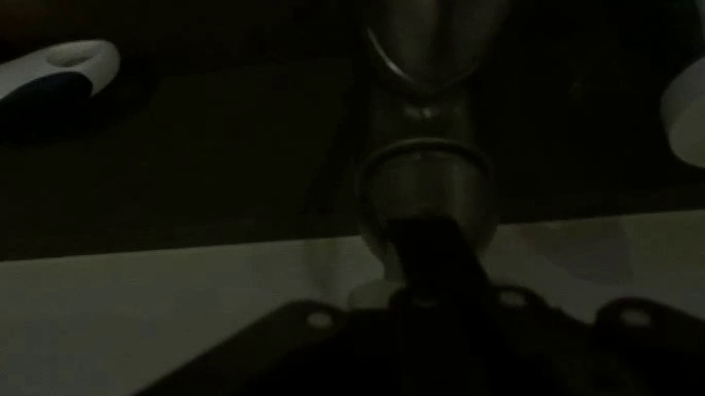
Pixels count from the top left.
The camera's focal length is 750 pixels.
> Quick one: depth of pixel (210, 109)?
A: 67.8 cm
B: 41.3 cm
B
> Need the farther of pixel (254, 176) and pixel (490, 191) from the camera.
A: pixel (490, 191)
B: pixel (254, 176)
B
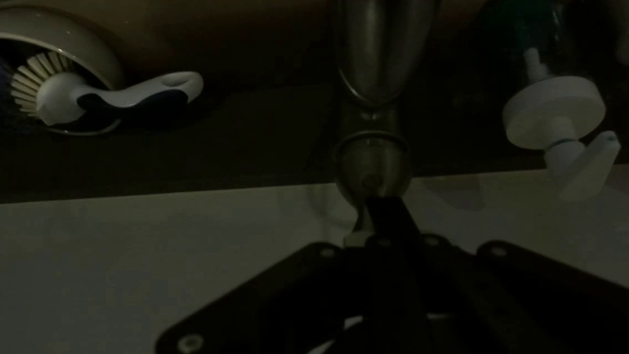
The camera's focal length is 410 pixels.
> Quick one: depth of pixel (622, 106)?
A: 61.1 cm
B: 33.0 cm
B
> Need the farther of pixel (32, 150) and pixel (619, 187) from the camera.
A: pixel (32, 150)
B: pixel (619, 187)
A
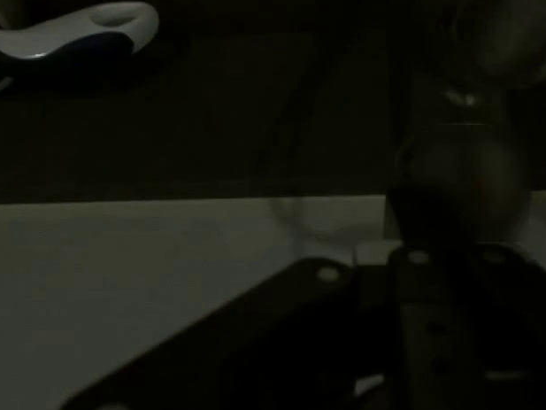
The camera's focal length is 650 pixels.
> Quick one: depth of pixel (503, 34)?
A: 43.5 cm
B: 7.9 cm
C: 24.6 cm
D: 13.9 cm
D
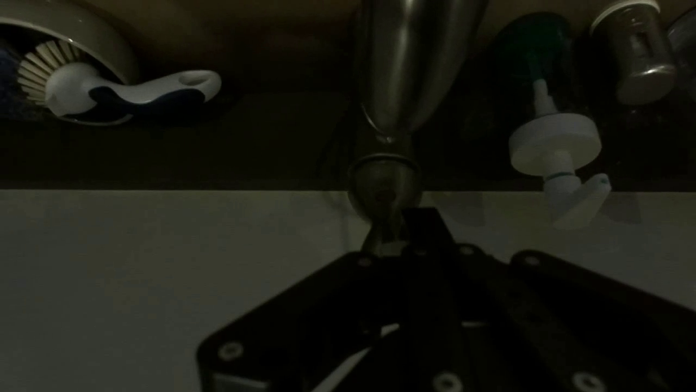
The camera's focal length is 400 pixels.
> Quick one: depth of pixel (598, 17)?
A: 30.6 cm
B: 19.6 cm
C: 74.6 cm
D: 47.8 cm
A
